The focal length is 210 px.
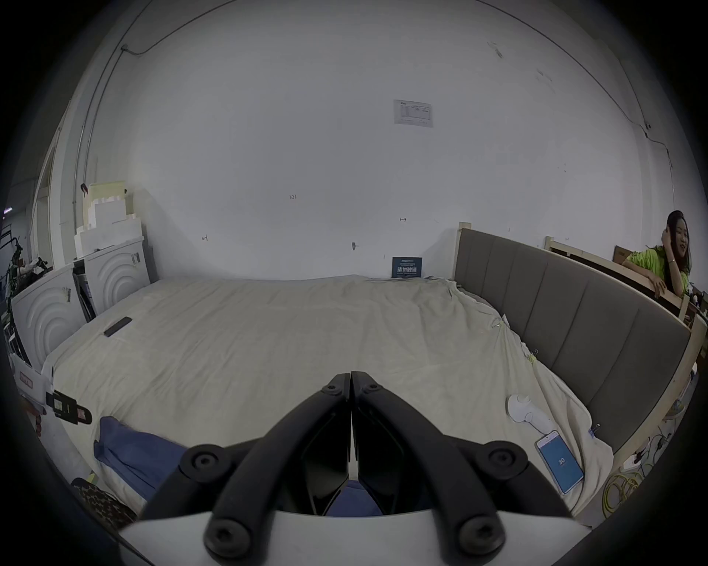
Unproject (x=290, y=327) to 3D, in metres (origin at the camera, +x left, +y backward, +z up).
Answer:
(0.215, -0.674, -0.147)

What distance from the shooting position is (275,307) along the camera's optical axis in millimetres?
817

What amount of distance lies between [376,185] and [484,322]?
861mm

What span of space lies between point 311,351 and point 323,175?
36.04 inches

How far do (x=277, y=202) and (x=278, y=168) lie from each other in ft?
0.644

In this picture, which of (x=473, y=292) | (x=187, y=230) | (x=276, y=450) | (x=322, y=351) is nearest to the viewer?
(x=276, y=450)

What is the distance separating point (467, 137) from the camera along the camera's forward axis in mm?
937

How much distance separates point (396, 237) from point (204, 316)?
3.408ft

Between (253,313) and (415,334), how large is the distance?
60.2cm

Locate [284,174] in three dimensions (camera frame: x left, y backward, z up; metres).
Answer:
(0.390, -1.034, 0.609)

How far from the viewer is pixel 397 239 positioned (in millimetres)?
1163

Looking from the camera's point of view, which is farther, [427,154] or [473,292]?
[427,154]

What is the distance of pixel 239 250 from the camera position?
117.7cm

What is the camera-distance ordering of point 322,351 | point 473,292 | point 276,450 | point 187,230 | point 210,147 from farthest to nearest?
point 187,230, point 210,147, point 473,292, point 322,351, point 276,450

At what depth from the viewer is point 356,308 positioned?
0.806 meters

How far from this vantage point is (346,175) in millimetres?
1042

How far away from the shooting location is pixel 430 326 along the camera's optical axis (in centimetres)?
66.2

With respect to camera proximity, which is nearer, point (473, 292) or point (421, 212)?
point (473, 292)

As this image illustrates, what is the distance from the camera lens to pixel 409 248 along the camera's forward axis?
1.179m

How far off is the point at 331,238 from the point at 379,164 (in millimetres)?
496

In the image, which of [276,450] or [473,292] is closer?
[276,450]

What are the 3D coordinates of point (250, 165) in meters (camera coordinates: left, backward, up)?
(0.605, -1.005, 0.689)

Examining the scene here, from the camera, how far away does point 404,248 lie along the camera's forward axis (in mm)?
1179
